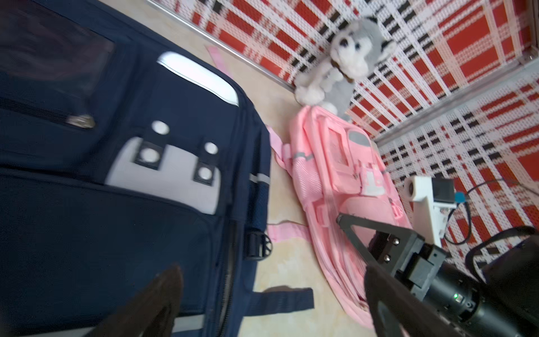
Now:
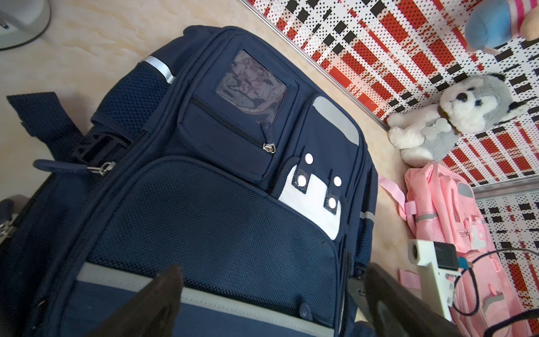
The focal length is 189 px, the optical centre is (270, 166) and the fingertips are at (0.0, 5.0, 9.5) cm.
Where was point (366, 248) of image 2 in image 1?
[261, 212]
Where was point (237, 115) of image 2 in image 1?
[9, 83]
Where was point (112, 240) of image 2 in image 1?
out of view
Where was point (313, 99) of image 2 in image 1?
[162, 57]
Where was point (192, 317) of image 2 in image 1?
out of view
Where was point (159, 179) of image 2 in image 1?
out of view
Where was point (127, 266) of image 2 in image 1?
out of view
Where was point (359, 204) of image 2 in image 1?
[248, 168]
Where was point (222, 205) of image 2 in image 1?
out of view
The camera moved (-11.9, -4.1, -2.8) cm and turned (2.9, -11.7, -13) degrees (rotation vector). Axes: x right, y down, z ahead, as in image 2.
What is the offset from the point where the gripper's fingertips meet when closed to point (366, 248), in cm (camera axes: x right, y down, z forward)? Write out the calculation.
Match in image 1: (261, 212)
Lens distortion: small
With the camera's turn undone = (261, 212) rotated by (-2.9, 11.7, 13) degrees = (288, 224)
Disparity in x = 288 - 366 = -78 px
Pixels from centre = 288 - 270 = 18 px
Depth = (focal length * move right - pixels from centre * move ahead) / disparity = (189 * (-11.9) - 18 * (-2.8)) / (-78) = (-2249.1 - (-50.4)) / (-78) = -2198.7 / (-78) = 28.2 cm
Right of the camera: about 14.3 cm
Down from the camera: about 11.5 cm
From the fingertips = (right, down, depth) - fingertips = (14.3, 11.5, 28.2) - (0.0, 5.0, 9.5) = (14.3, 6.5, 18.7) cm
Between the fingers? no
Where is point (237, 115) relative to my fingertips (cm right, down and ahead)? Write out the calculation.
Match in image 1: (9, 83)
Lens distortion: small
With the camera's turn undone = (9, 83) rotated by (-2.9, 11.7, 13) degrees = (119, 69)
Disparity in x = 119 - 237 = -118 px
Pixels from centre = 119 - 270 = -151 px
Depth = (focal length * move right - pixels from centre * move ahead) / disparity = (189 * (-11.9) - (-151) * (-2.8)) / (-118) = (-2249.1 - 422.8) / (-118) = -2671.9 / (-118) = 22.6 cm
Right of the camera: about -4.0 cm
Down from the camera: about -5.8 cm
From the fingertips = (right, down, depth) - fingertips = (-4.0, -5.8, 22.6) - (0.0, 5.0, 9.5) = (-4.0, -10.8, 13.1) cm
Between the fingers? no
